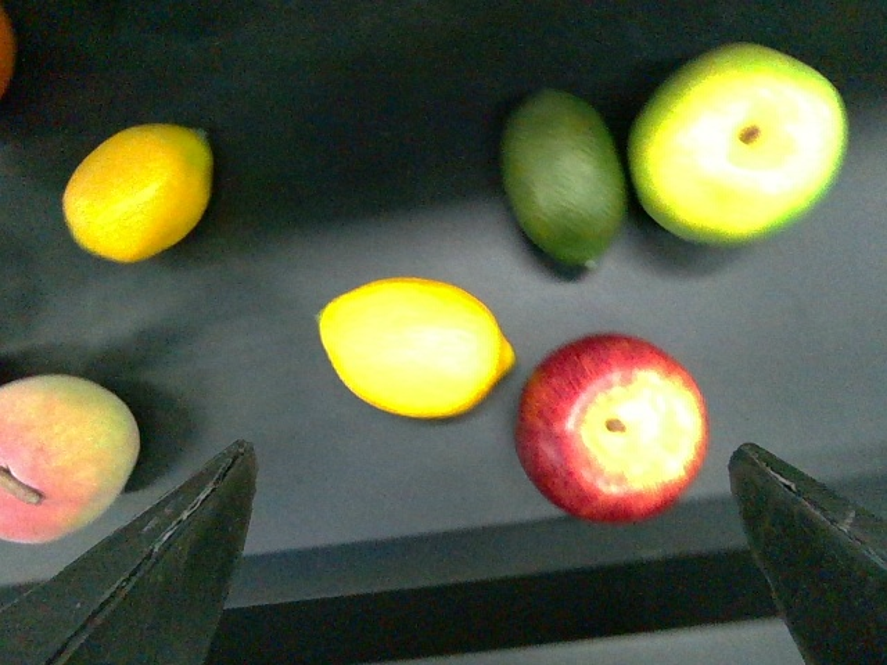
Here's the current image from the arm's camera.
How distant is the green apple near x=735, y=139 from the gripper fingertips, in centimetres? 19.5 cm
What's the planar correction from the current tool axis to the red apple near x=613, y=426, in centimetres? 5.9 cm right / 6.9 cm down
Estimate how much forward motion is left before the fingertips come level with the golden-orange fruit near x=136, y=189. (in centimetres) 19.8 cm
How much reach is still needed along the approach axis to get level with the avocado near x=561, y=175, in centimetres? 17.2 cm
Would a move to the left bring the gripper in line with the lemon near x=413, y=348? Yes
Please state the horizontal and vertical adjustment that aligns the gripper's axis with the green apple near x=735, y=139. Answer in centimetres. 11.0 cm right / 2.9 cm up
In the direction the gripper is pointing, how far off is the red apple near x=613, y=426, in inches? 3.8 in
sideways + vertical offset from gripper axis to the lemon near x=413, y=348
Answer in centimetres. 2.2 cm left / 5.9 cm down
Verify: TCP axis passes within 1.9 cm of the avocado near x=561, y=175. No
